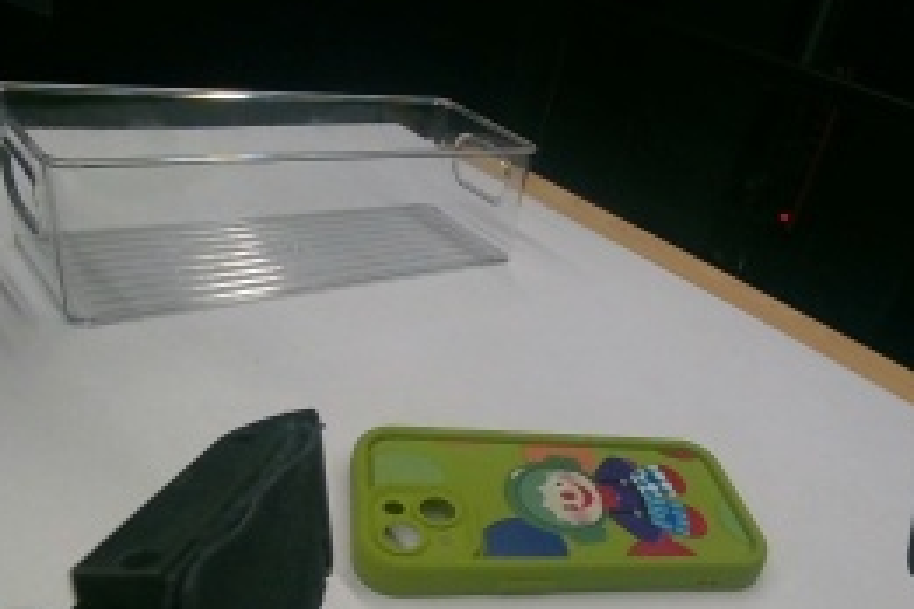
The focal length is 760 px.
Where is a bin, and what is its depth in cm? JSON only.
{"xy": [250, 194], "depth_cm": 35.0}
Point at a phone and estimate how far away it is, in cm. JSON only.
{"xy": [555, 509], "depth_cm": 27.8}
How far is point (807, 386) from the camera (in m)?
0.43
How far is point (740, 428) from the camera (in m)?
0.38
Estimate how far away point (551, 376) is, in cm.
37.8
